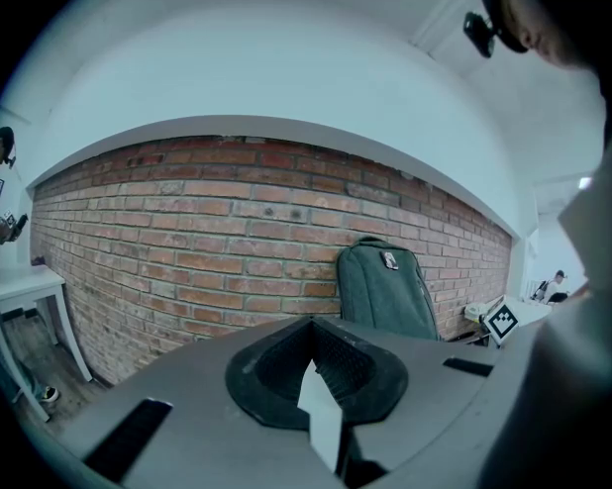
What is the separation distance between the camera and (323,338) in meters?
0.09

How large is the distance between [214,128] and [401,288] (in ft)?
2.23

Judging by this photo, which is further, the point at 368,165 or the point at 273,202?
the point at 368,165

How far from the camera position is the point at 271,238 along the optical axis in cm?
44.6

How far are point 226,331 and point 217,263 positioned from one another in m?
0.23

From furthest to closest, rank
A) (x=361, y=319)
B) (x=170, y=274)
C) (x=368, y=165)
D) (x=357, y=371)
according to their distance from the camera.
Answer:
(x=368, y=165), (x=170, y=274), (x=361, y=319), (x=357, y=371)

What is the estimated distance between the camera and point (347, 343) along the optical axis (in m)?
0.07

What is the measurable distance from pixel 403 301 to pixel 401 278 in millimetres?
78

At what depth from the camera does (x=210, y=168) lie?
16.02 inches

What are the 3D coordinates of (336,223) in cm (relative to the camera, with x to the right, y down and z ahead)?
(9.9, -7.0, 48.0)

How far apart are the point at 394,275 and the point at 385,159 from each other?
381mm

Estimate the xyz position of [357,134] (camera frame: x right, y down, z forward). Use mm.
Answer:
(141, -301, 339)

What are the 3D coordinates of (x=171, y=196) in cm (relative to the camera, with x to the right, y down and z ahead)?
(-44.8, -16.2, 38.6)

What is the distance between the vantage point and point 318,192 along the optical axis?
0.47 m

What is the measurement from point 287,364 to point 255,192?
453 mm

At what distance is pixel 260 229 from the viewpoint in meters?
0.44

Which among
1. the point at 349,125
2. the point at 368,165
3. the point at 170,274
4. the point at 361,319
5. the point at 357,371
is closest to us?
the point at 357,371

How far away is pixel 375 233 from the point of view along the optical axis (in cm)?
50.7

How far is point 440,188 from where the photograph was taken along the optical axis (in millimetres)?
520

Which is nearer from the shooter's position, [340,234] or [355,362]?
[355,362]

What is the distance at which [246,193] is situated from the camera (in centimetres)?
43.0

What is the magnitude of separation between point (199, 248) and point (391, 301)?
549 mm

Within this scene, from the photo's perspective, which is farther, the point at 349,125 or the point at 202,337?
the point at 202,337
